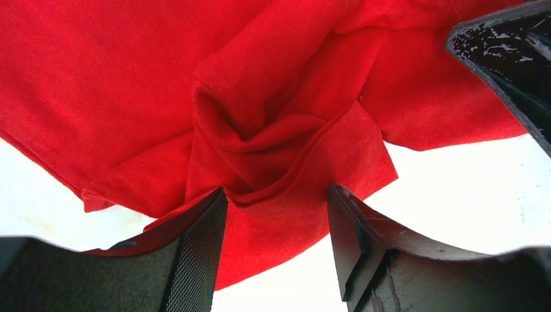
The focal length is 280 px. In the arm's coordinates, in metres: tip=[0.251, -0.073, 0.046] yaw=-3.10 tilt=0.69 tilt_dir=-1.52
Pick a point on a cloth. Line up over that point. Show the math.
Cloth: at (243, 95)
Where the gripper would land: (280, 192)
Offset right in the image ≈ -0.015 m
Offset up in the image ≈ 0.049 m
Image right, in the arm's axes = (cos(yaw), sin(yaw)) = (cos(-3.10), sin(-3.10)) = (-0.999, -0.042)
Image up, in the arm's axes = (-sin(yaw), cos(yaw)) = (0.042, -0.999)
Move = offset right × image right + offset up × image up = -0.015 × (-0.999, -0.042) + 0.049 × (0.042, -0.999) = (0.017, -0.048) m
Goal = tip + move = (0.251, -0.073) + (0.017, -0.048) = (0.268, -0.121) m
Length of the move = √(0.017² + (-0.048)²) = 0.051 m
Lined up before moving (within 0.02 m)? 0.051 ≥ 0.02, so no
